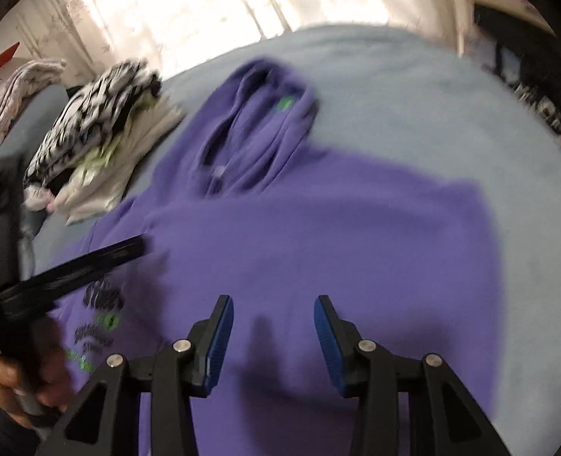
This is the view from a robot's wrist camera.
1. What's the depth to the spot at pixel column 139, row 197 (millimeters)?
289 mm
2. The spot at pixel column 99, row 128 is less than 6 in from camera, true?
no
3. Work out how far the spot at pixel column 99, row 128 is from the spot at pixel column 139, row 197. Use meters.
0.149 m
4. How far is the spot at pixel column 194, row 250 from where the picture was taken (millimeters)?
207 mm
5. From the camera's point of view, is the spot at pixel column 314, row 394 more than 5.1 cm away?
yes
